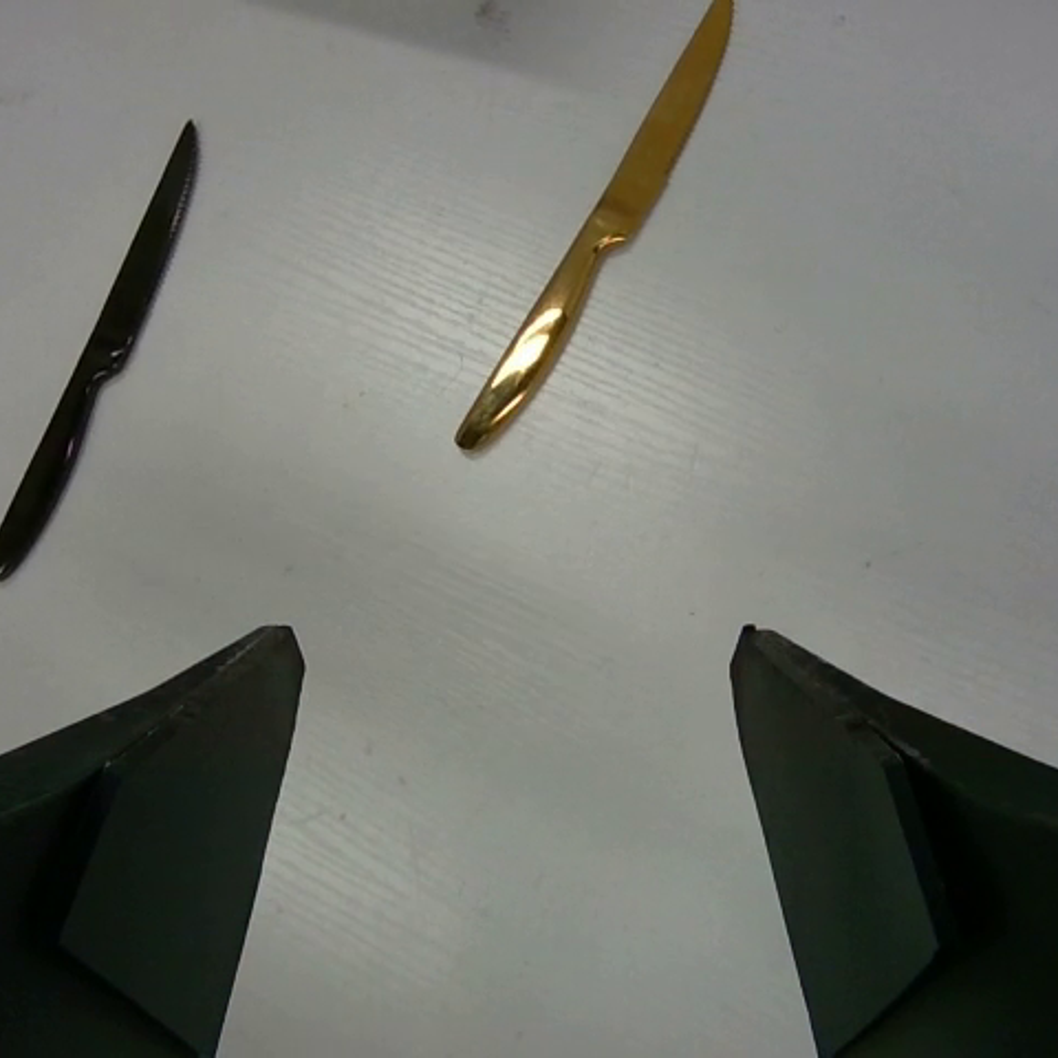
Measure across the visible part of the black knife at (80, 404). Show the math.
Real size ~ 20.3 cm
Edges: (0, 580), (198, 152)
Size in pixels = sqrt((198 - 0)**2 + (580 - 152)**2) = 472 px
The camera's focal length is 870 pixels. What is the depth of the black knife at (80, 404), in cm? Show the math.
Distance = focal length * real size / size in pixels = 870 * 20.3 / 472 = 37.4 cm
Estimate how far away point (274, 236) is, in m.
0.365
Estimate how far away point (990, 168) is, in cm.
31.3
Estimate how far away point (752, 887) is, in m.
0.292
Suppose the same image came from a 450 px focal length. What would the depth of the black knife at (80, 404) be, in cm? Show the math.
Distance = focal length * real size / size in pixels = 450 * 20.3 / 472 = 19.4 cm
